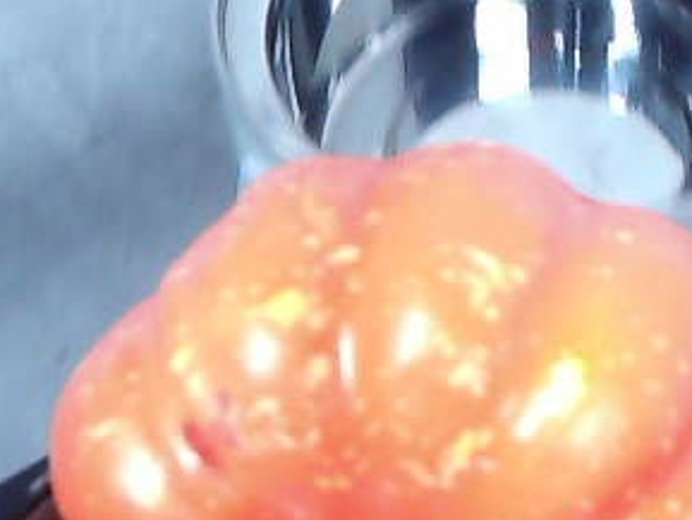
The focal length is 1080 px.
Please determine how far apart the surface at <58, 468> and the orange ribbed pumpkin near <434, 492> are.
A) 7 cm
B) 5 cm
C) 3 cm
C)

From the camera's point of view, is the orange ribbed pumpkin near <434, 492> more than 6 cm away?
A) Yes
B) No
A)

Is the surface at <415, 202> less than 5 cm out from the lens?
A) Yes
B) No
B)

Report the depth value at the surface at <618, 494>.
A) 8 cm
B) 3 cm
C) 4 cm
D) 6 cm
A)

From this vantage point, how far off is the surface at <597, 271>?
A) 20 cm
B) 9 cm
B)

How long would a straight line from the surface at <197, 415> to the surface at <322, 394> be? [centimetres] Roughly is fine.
1 cm

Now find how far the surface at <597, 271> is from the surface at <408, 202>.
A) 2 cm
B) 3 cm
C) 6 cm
A)

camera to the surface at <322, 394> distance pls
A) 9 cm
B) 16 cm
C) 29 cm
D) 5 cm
A)

